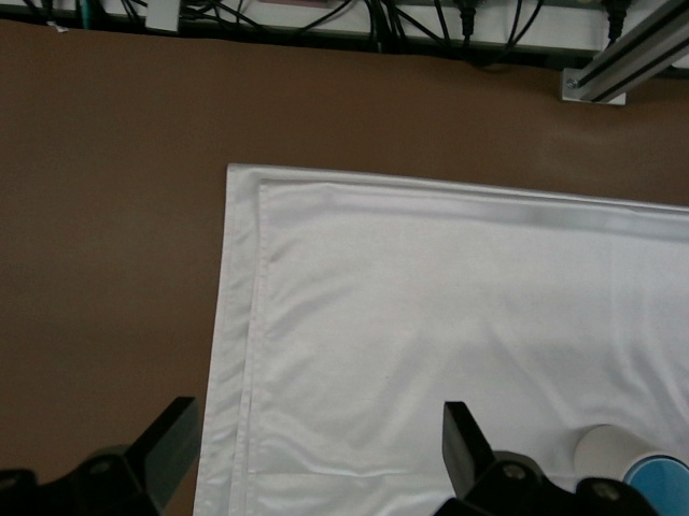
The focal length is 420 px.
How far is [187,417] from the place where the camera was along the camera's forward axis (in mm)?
141

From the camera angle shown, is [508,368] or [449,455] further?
[508,368]

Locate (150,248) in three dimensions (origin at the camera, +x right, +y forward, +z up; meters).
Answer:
(-0.240, 0.505, 0.017)

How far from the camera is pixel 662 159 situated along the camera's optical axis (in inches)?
20.60

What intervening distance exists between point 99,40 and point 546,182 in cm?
58.1

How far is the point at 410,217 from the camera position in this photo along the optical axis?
0.511 metres

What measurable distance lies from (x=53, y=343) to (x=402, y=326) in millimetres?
422

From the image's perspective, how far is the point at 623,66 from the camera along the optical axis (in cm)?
43.0

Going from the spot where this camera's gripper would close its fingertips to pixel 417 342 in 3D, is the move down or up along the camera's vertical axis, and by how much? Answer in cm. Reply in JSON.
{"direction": "down", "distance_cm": 3.5}

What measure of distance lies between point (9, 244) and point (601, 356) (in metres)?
0.739

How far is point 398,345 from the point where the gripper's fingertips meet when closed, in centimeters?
35.4

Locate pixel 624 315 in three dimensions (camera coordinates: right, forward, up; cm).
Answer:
(34.6, 51.7, -6.6)

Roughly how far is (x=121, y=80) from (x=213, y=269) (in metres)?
0.261

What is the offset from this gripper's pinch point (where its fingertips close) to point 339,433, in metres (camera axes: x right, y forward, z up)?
(0.000, 0.340, -0.145)

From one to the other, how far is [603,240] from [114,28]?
26.45 inches

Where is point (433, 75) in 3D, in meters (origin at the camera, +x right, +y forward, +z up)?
(0.107, 0.520, 0.234)

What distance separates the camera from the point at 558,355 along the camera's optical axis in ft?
1.686

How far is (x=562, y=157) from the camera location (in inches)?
20.48

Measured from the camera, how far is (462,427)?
12.9 cm

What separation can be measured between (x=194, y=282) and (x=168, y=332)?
2.70 inches

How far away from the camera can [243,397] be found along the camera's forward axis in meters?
0.501

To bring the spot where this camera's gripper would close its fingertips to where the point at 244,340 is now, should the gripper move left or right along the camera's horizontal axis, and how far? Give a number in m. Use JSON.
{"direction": "left", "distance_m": 0.114}

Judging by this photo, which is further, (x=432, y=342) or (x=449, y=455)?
(x=432, y=342)

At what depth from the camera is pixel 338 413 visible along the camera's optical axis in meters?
0.505
